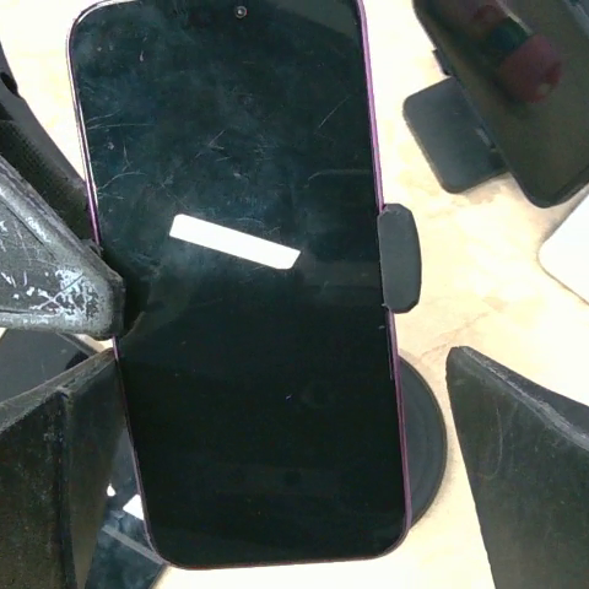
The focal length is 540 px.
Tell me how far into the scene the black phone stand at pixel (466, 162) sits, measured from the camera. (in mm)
314 mm
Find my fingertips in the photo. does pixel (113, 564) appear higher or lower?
Lower
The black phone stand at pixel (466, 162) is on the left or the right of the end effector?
Right
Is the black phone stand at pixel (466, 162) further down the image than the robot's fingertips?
No
